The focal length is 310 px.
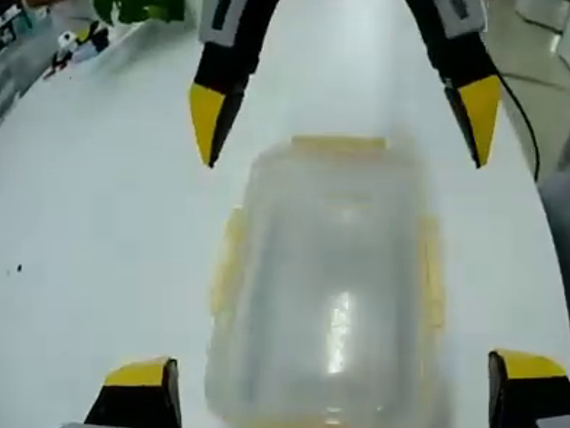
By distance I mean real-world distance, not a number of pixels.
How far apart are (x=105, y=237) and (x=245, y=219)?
15.9 centimetres

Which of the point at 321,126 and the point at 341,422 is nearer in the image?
the point at 341,422

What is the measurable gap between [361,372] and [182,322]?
140 mm

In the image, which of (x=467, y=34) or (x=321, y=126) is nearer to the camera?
(x=467, y=34)

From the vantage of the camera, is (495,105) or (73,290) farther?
(73,290)

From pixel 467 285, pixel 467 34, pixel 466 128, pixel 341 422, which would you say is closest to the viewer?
pixel 467 34

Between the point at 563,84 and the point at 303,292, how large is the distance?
2.653 meters

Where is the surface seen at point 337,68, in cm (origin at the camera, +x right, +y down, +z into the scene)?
(6.4, -19.3, 37.3)

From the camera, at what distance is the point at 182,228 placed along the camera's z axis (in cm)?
27.2

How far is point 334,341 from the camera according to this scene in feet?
0.652

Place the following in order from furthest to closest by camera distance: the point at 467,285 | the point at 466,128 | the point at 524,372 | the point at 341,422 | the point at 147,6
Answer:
the point at 147,6, the point at 467,285, the point at 341,422, the point at 466,128, the point at 524,372

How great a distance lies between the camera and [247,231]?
0.259m

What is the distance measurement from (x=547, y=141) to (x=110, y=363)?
77.65 inches

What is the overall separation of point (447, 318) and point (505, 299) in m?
0.054

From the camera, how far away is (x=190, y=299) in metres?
0.233

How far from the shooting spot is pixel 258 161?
0.984 ft

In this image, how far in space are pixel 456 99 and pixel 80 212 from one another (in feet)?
1.255

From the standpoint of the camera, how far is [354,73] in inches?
14.27

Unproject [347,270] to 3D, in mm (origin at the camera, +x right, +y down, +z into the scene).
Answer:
(46, 43, 225)

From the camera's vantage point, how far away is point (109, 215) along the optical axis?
11.75 inches

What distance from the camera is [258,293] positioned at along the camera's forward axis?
22.7 centimetres

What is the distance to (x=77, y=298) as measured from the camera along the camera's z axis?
0.250 metres

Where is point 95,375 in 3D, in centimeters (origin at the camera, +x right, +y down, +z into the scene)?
(-17.5, 13.8, 20.7)
